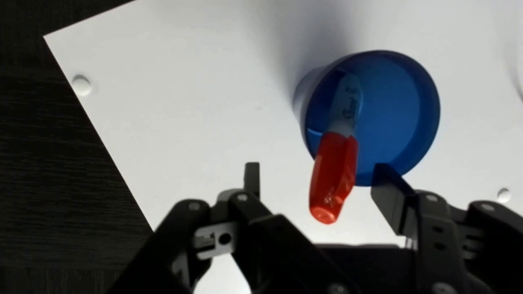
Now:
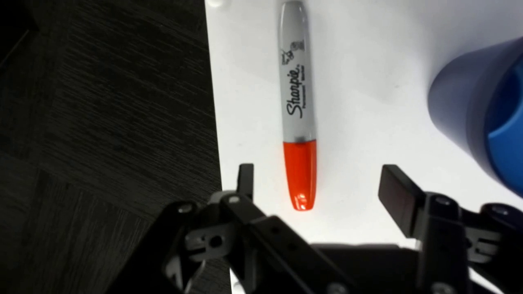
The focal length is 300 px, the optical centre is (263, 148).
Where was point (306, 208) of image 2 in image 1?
hidden
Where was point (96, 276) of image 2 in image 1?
out of view
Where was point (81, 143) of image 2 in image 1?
[26, 224]
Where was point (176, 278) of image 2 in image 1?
on the gripper
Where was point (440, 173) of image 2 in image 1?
hidden
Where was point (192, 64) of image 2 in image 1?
hidden
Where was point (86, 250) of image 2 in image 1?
out of view
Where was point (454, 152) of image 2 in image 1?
hidden
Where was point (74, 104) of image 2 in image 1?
[3, 188]
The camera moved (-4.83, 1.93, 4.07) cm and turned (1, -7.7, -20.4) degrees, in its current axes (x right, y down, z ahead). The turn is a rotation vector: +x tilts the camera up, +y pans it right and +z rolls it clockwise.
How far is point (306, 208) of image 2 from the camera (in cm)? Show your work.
Match in image 1: hidden, so can't triangulate
Depth by eye ≈ 22.1 cm
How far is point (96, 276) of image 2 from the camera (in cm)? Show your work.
Match in image 1: out of view, so can't triangulate
Depth by eye ≈ 107.2 cm
